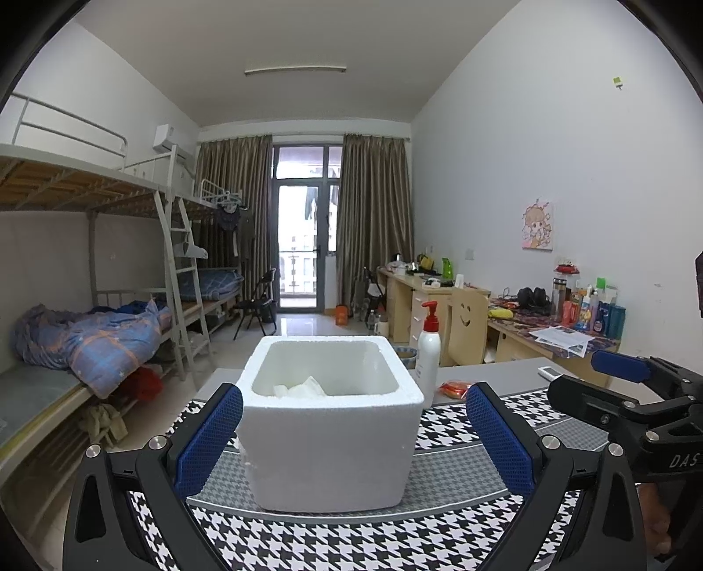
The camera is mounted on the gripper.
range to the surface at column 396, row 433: 8.8in
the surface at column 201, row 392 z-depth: 18.9in
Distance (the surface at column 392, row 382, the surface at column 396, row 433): 2.5in
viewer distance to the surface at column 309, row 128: 136.6in
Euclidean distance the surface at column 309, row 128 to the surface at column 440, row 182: 86.5in
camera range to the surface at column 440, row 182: 113.1in
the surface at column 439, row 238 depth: 118.5in
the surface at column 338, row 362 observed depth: 14.7in
